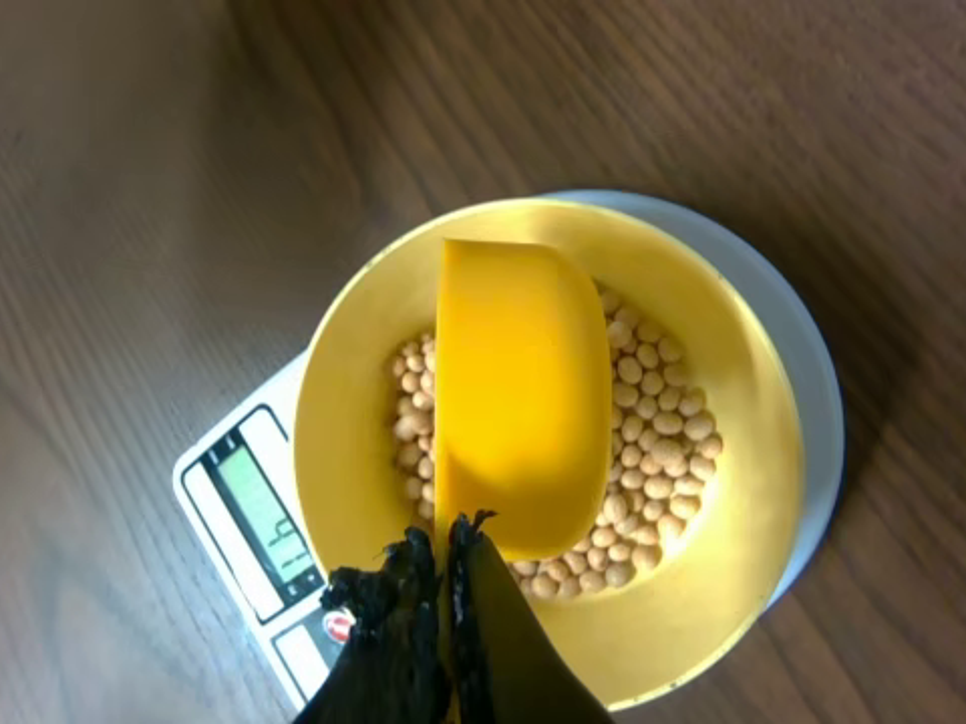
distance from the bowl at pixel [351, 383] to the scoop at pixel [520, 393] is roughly 74 millimetres
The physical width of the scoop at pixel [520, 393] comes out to 34 millimetres.
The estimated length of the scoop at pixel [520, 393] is 61 millimetres.
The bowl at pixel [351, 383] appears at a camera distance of 182 millimetres.
